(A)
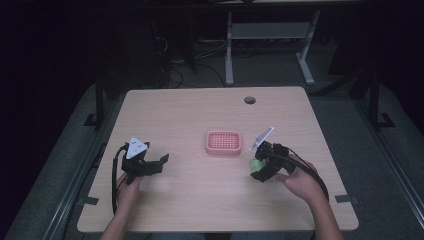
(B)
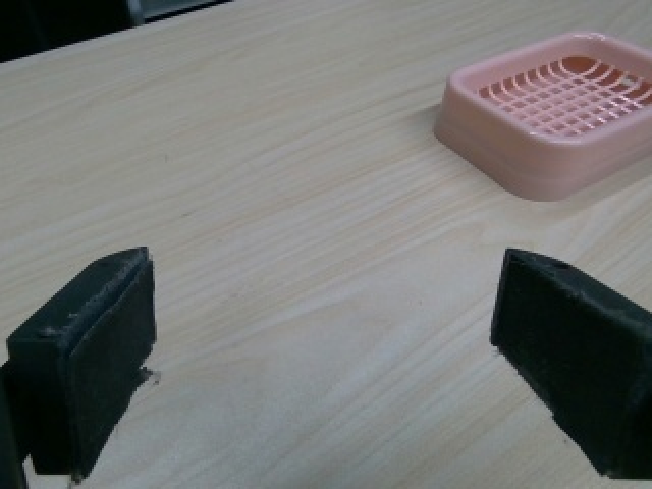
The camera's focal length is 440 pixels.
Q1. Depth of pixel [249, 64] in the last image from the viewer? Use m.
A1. 0.328 m

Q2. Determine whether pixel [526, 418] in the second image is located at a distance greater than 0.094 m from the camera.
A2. yes

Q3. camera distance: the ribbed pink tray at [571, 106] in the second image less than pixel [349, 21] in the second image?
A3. yes

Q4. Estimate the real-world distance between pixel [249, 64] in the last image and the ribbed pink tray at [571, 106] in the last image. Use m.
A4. 0.214 m

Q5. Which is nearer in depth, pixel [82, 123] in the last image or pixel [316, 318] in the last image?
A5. pixel [316, 318] in the last image

